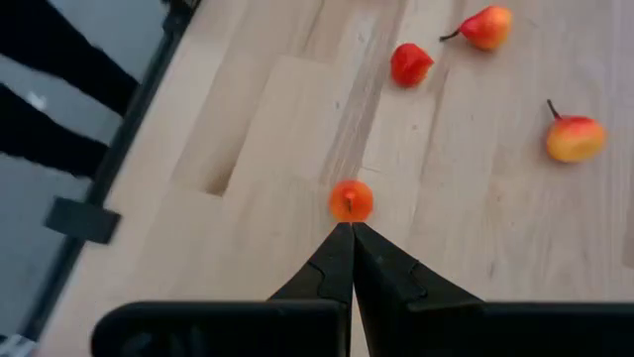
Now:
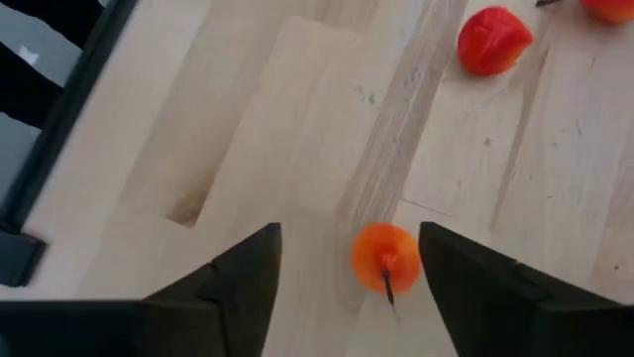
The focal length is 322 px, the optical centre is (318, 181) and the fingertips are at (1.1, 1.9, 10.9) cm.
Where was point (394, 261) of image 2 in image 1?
[354, 196]
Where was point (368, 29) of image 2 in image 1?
[333, 60]
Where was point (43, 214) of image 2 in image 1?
[117, 197]
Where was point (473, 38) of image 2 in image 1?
[396, 64]
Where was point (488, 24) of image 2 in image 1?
[404, 55]
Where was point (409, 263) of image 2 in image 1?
[365, 201]
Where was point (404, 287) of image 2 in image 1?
[363, 216]
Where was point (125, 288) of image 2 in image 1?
[177, 240]
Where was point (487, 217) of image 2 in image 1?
[417, 175]
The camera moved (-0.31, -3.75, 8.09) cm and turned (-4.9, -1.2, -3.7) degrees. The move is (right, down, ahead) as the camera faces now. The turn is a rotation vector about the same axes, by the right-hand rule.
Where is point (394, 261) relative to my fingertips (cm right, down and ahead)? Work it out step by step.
Same point in image 1: (354, 196)
Lens distortion: small
Without the rotation = (354, 196) rotated by (4.9, 1.2, 3.7) degrees = (361, 171)
Disparity in y = 171 - 261 = -90 px
Pixels from centre = 171 - 181 = -10 px
Depth = (focal length · move down - pixels from centre · move ahead) / disparity = (322 · (-3.75) - (-10) · 8.09) / (-90) = (-1207.5 - (-80.9)) / (-90) = -1126.6 / (-90) = 12.5 cm
Right of the camera = (x - centre x) · depth / focal length = (394 - 318) · 12.5 / 322 = 3.0 cm
Down from the camera = (y - centre y) · depth / focal length = (261 - 181) · 12.5 / 322 = 3.1 cm
Offset = (right, down, depth) - fingertips = (3.0, 3.1, 12.5) - (1.1, 1.9, 10.9) = (1.9, 1.2, 1.6) cm
Is that point where the fingertips would close? maybe
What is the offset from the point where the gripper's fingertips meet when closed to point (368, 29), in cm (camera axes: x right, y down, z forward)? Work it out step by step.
Same point in image 1: (333, 60)
Lens distortion: small
Without the rotation = (333, 60) rotated by (4.9, 1.2, 3.7) degrees = (349, 29)
Disparity in x = 349 - 368 = -19 px
Pixels from centre = 349 - 318 = 31 px
Depth = (focal length · move right - pixels from centre · move ahead) / disparity = (322 · (-0.31) - 31 · 8.09) / (-19) = (-99.82 - 250.79) / (-19) = -350.61 / (-19) = 18.5 cm
Right of the camera = (x - centre x) · depth / focal length = (368 - 318) · 18.5 / 322 = 2.9 cm
Down from the camera = (y - centre y) · depth / focal length = (29 - 181) · 18.5 / 322 = -8.7 cm
Offset = (right, down, depth) - fingertips = (2.9, -8.7, 18.5) - (1.1, 1.9, 10.9) = (1.8, -10.6, 7.6) cm
Is that point where the fingertips would close? no
